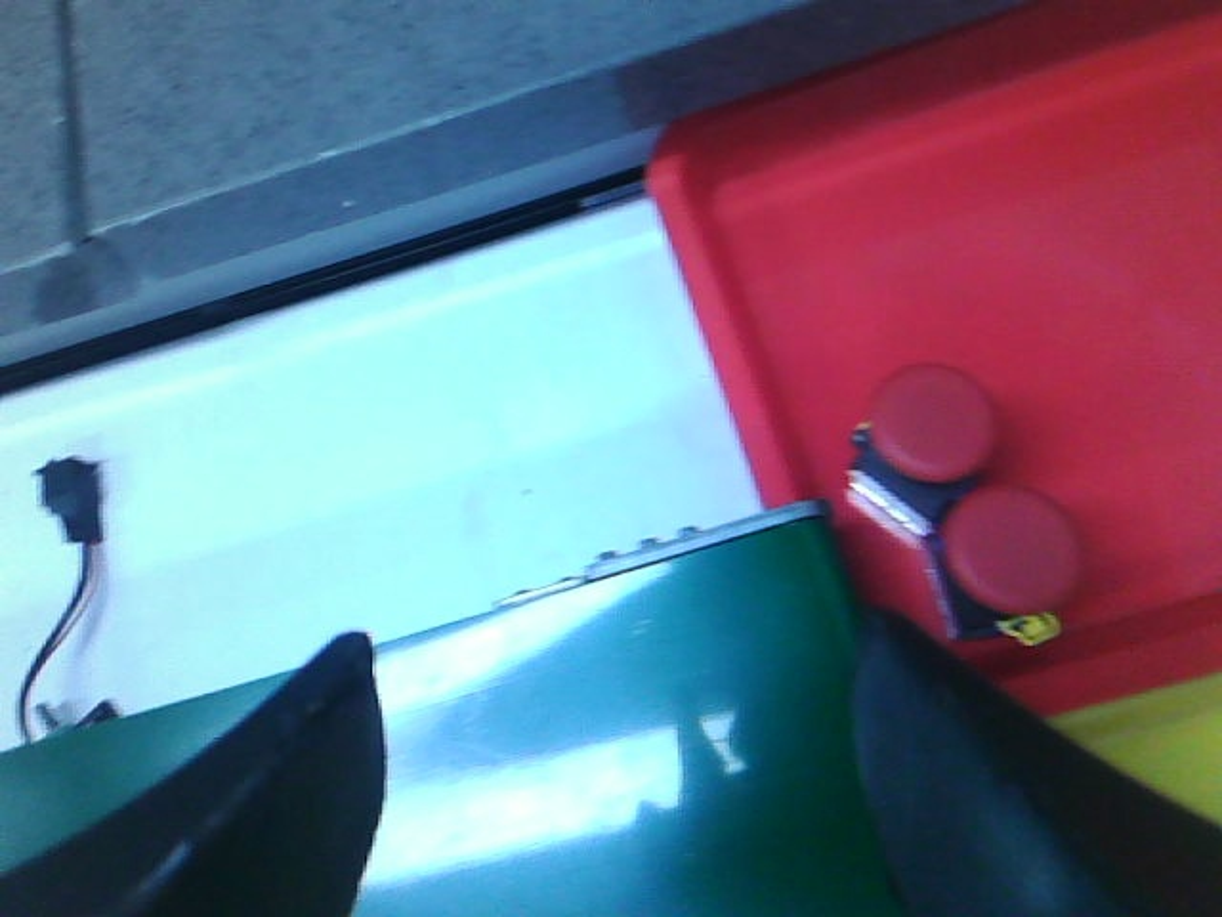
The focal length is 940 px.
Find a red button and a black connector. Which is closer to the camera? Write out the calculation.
Red button: at (930, 415), depth ≈ 29.0 cm
Black connector: at (69, 478), depth ≈ 40.9 cm
Comparison: 29.0 < 40.9
Closer: red button
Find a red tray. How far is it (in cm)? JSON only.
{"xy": [990, 199], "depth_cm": 38.7}
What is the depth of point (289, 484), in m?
0.406
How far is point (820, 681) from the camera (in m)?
0.278
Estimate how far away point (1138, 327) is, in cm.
36.1
